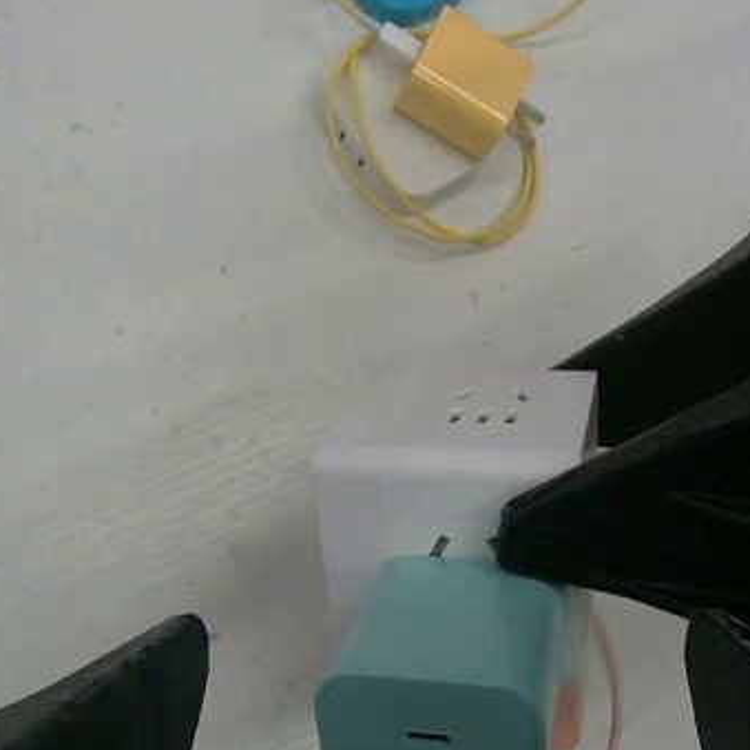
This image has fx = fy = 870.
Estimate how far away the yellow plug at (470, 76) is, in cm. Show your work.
Physical span ≈ 4.4 cm
Endpoints: (436, 133), (495, 37)
Span in the image = √((495 - 436)² + (133 - 37)²) = 113 px
Depth = focal length × physical span / span in the image = 870 × 4.4 / 113 = 33.9 cm
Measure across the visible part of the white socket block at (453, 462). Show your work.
Physical span ≈ 7.1 cm
Endpoints: (321, 534), (594, 388)
Span in the image = √((594 - 321)² + (534 - 388)²) = 310 px
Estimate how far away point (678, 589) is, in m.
0.172
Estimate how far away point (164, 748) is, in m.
0.126
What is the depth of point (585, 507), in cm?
16.7
